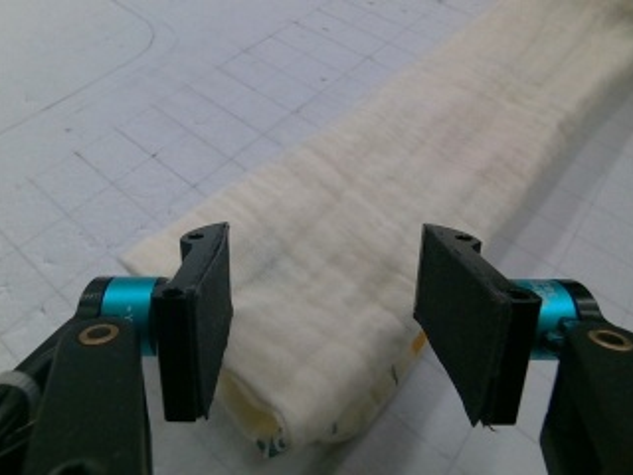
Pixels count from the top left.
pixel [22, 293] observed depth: 127 mm.
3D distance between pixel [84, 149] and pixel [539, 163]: 181 mm.
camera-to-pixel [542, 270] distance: 156 mm.
